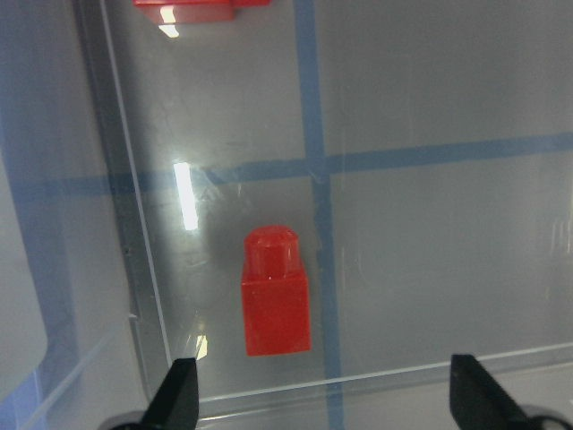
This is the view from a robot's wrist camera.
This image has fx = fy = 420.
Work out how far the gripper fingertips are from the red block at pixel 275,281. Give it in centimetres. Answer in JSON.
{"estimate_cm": 4.4}
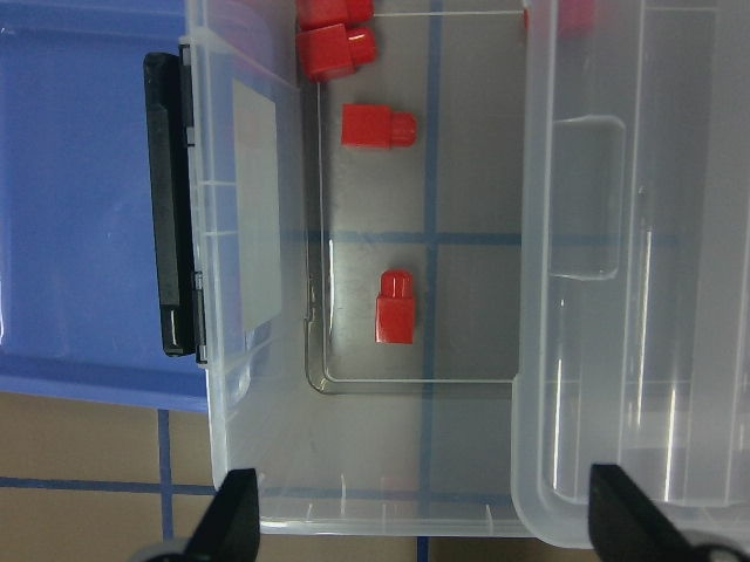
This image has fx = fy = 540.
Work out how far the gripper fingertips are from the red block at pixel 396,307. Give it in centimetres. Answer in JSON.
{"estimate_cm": 27.3}
